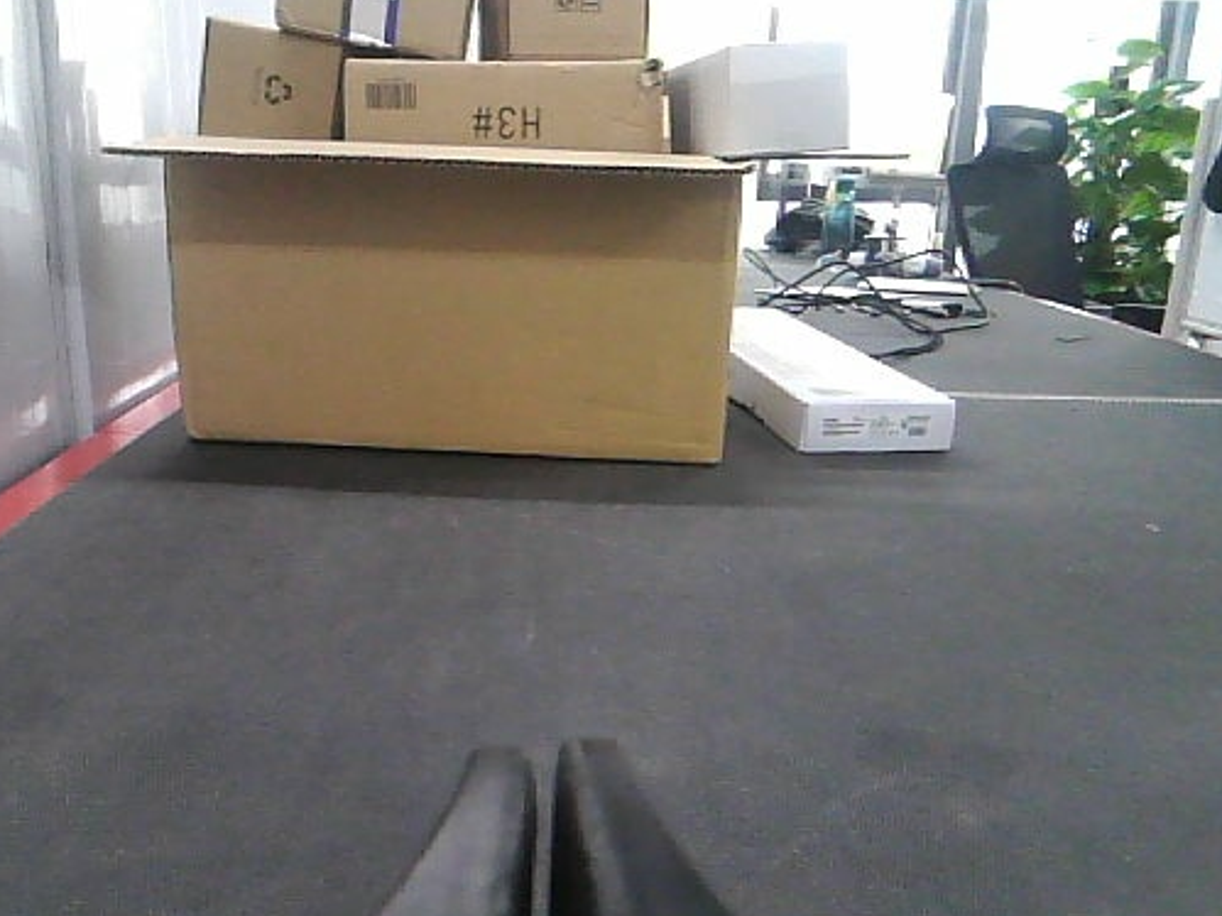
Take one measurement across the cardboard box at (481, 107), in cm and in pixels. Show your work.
Physical span ≈ 24.6 cm
Edges: (346, 107), (664, 107)
Span in the image = 664 − 346 = 318 px
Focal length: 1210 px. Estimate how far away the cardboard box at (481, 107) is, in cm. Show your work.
Distance = focal length × physical span / span in the image = 1210 × 24.6 / 318 = 93.6 cm
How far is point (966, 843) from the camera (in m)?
0.42
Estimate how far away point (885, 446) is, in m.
1.05
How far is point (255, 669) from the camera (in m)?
0.59
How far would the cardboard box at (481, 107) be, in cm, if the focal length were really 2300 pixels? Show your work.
Distance = focal length × physical span / span in the image = 2300 × 24.6 / 318 = 177.9 cm
